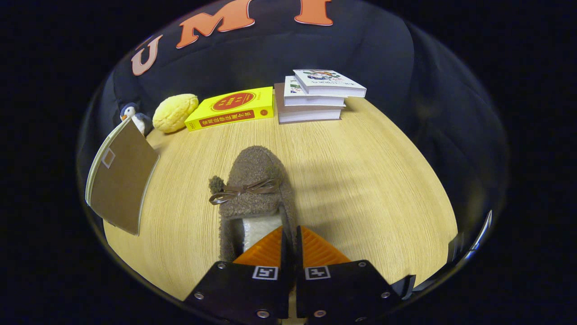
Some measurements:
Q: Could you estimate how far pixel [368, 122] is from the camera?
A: Close to 0.343 meters.
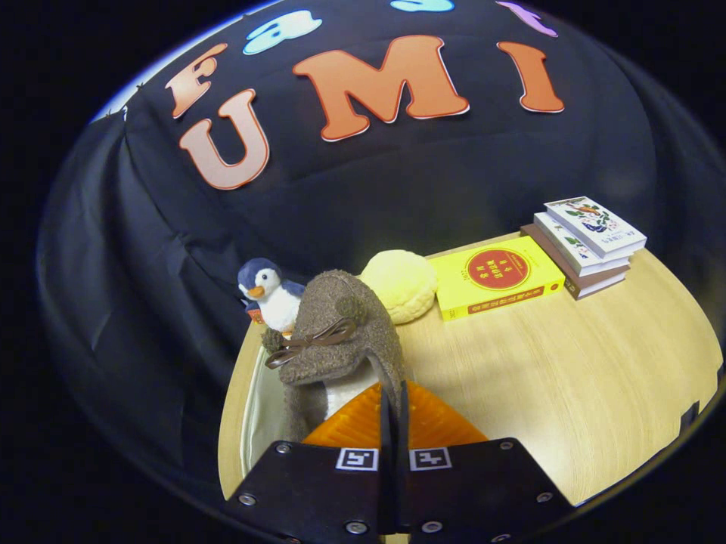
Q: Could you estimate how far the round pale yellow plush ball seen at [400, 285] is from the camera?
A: Close to 0.420 meters.
